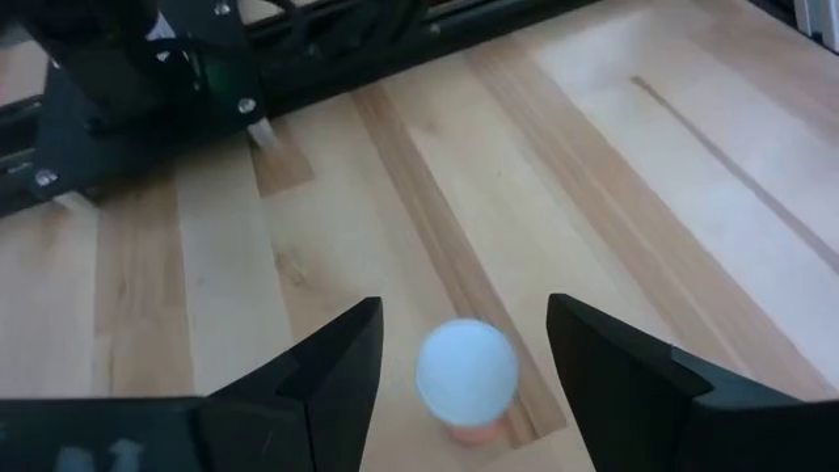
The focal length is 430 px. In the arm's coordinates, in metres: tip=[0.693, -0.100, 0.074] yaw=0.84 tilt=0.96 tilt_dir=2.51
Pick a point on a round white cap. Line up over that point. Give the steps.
Round white cap: pixel (467, 378)
Where the gripper would land: (463, 320)
Gap right in the picture ≈ 0.001 m
Gap up in the picture ≈ -0.016 m
Picture right, in the arm's axes = (cos(yaw), sin(yaw)) = (cos(0.84), sin(0.84)) = (0.667, 0.745)
Picture up, in the arm's axes = (-sin(yaw), cos(yaw)) = (-0.745, 0.667)
Move = gap right × picture right + gap up × picture up = 0.001 × (0.667, 0.745) + (-0.016) × (-0.745, 0.667) = (0.013, -0.010) m
Target = tip + move = (0.693, -0.100) + (0.013, -0.010) = (0.706, -0.110) m
Length of the move = √(0.013² + (-0.010)²) = 0.016 m
Already lined up (within 0.02 m)? 0.016 < 0.02, so yes
